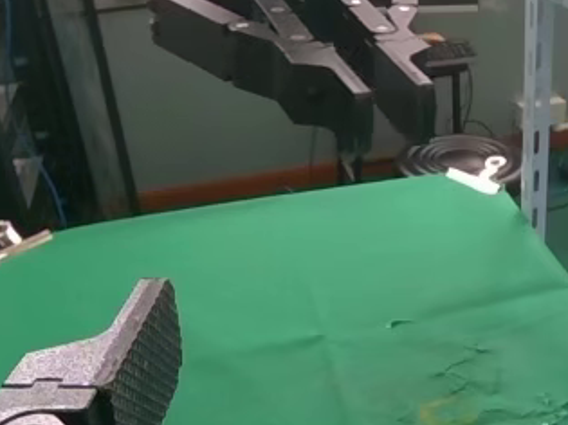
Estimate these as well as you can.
- the spot at pixel (69, 373) or the spot at pixel (40, 177) farther away: The spot at pixel (40, 177).
- Distance (the spot at pixel (40, 177), the spot at pixel (60, 85)): 0.26 m.
- the spot at pixel (199, 126) behind the spot at pixel (134, 402) (depth): 2.43 m.
- deeper object, the spot at pixel (395, 290) vs the spot at pixel (60, 85): The spot at pixel (60, 85).
- range to the spot at pixel (246, 117): 2.56 m.
